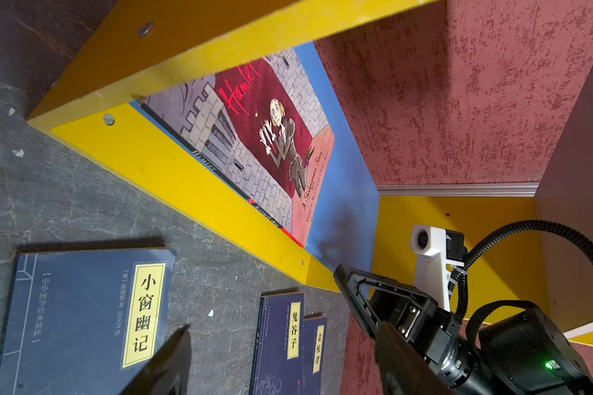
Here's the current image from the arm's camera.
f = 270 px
Along the viewing direction, how far away is the navy book located at (85, 332)? Answer in a sentence. The depth of the navy book located at (85, 332) is 234 mm.
Planning a pinch grasp on the yellow label located at (148, 273): how wide is it? Tell me briefly. The yellow label located at (148, 273) is roughly 29 mm across.
how far away is the yellow label located at (148, 273) from the navy book located at (85, 332)
Answer in a sentence. A straight line from the navy book located at (85, 332) to the yellow label located at (148, 273) would be 66 mm long.
